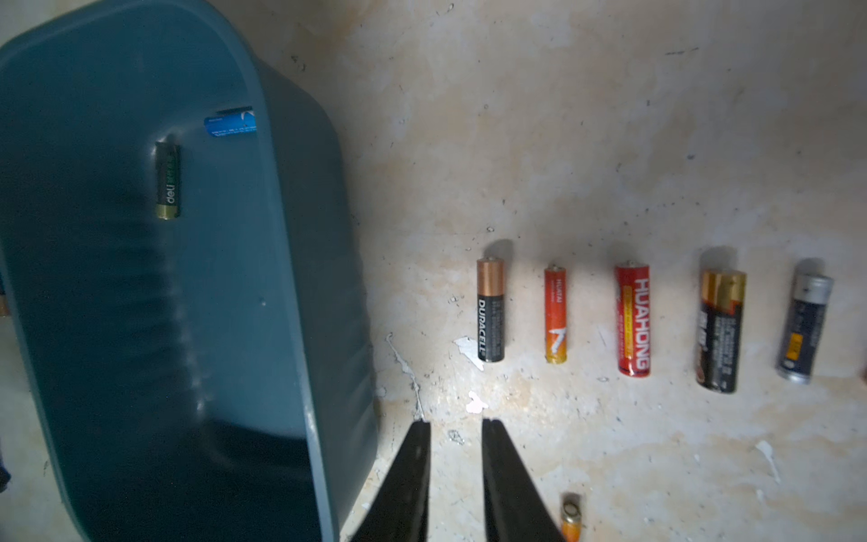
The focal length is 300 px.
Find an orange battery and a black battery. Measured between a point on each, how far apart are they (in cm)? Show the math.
Orange battery: at (555, 273), depth: about 14.2 cm
Black battery: at (724, 285), depth: about 12.6 cm
Difference across the image: about 6.4 cm
Depth difference = 14.2 - 12.6 = 1.6 cm
Total distance = sqrt(difference across the image^2 + depth difference^2) = sqrt(6.4^2 + 1.6^2) = 6.6 cm
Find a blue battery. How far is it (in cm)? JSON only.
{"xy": [233, 121], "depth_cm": 16.9}
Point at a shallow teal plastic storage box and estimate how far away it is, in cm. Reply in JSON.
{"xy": [191, 324], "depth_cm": 20.5}
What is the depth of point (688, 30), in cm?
12.7
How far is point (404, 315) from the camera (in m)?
0.172
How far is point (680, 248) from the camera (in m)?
0.138
